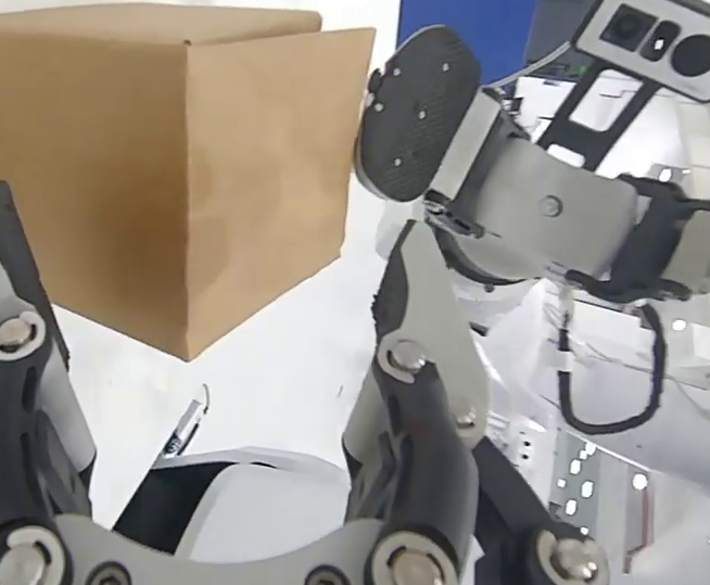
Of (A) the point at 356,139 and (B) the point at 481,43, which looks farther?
(B) the point at 481,43

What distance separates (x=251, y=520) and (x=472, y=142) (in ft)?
1.294

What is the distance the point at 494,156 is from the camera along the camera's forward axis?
0.700ft

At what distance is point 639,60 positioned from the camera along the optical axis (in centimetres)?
24.5

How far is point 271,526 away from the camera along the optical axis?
0.463 meters

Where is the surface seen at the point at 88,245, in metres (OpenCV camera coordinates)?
(-0.069, -0.011, 0.126)

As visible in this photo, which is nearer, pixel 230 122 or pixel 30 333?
pixel 30 333

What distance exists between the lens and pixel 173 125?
0.332 ft

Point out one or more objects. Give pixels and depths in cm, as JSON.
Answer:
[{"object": "carton", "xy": [146, 174], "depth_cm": 11.0}]

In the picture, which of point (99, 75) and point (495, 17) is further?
point (495, 17)

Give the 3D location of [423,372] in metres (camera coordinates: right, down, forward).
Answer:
(0.011, 0.013, 0.097)

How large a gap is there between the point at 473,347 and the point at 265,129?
0.069 metres

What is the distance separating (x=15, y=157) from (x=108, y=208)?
1.32 inches

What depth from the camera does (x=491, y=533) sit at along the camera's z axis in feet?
0.288

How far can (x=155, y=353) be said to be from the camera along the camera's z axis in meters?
0.274

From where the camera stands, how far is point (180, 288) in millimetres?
123

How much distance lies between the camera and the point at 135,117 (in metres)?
0.103

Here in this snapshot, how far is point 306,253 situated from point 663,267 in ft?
0.403
